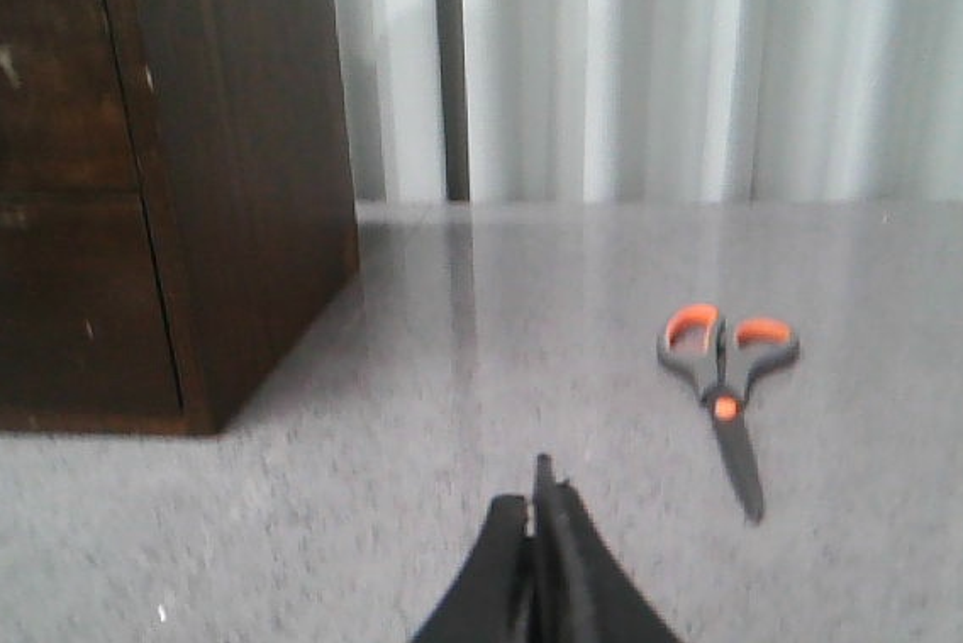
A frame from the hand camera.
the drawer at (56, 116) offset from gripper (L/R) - Left 19.1 centimeters
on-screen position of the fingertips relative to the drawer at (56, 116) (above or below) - Below
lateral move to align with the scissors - Right 10.6 centimeters
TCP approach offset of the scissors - 32.2 centimeters
